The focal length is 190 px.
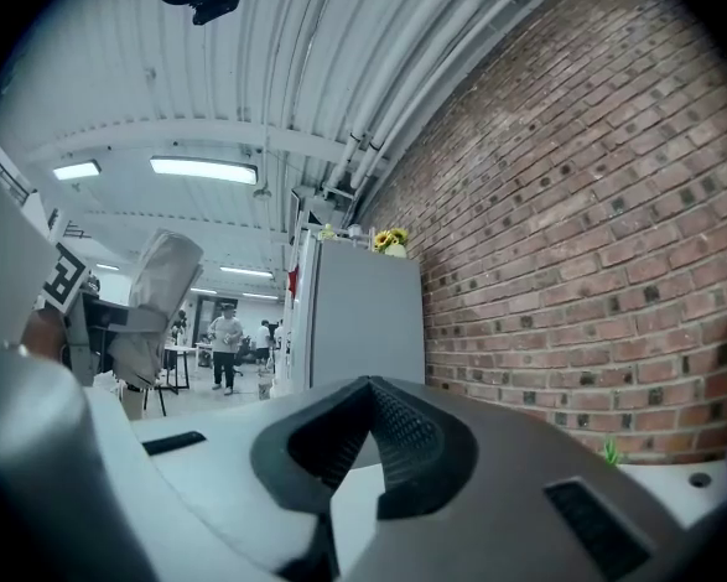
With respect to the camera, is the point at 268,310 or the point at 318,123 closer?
the point at 318,123

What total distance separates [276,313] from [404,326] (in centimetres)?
507.8

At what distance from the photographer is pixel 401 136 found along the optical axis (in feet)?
4.053

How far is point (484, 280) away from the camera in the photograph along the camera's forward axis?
25.27 inches

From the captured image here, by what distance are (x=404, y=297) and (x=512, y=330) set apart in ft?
1.509

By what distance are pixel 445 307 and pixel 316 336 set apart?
23.11 inches

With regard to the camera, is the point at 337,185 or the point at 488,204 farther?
the point at 337,185

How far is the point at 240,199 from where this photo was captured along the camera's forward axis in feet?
7.880

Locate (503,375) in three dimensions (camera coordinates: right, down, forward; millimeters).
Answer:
(479, 296, 520)

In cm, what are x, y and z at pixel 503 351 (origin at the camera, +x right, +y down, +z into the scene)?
(48.1, 21.0, 53.6)

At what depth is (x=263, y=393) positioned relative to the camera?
2.935 meters

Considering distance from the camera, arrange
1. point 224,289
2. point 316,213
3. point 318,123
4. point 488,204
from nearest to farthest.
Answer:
point 488,204, point 318,123, point 316,213, point 224,289

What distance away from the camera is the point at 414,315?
0.845 metres

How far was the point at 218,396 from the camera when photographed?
2.791m

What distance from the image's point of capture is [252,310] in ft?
15.925

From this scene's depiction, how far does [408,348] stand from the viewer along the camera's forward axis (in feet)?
2.599

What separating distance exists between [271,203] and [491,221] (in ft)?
9.501
